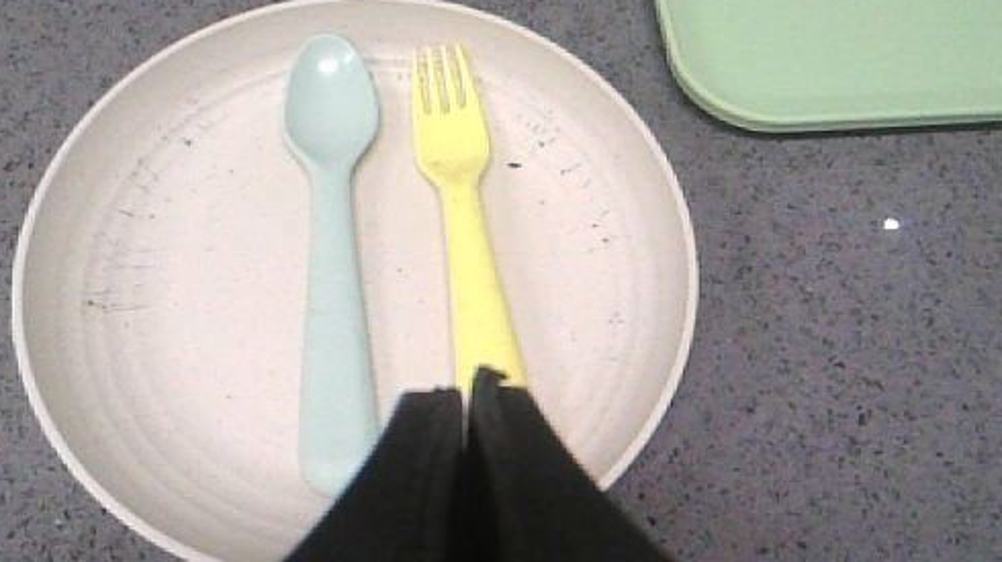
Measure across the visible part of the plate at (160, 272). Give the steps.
True size: about 19.6 cm
Opposite edges: (19, 358), (675, 181)
Size in the image = sqrt((675 - 19)^2 + (358 - 181)^2) = 679 px
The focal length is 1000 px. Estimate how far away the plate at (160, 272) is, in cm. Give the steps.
Distance = focal length * true size / size in the image = 1000 * 19.6 / 679 = 28.9 cm
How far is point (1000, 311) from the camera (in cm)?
32.1
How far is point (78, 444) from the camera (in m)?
0.265
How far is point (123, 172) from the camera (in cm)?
32.5
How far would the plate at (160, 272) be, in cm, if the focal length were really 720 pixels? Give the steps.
Distance = focal length * true size / size in the image = 720 * 19.6 / 679 = 20.8 cm
